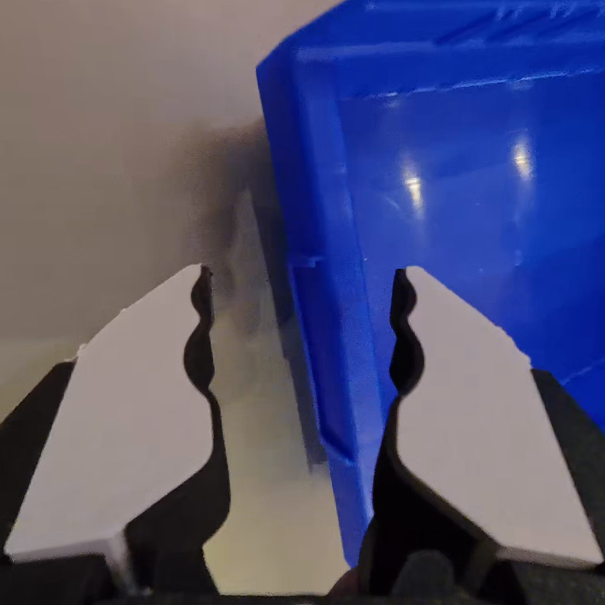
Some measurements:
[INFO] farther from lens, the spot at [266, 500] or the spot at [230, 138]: spot at [266, 500]
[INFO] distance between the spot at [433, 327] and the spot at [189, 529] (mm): 61
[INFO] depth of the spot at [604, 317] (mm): 316
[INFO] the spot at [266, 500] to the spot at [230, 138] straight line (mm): 158
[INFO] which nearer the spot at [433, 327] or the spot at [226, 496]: spot at [226, 496]
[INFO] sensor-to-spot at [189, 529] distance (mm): 70
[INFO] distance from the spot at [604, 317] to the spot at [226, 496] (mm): 321
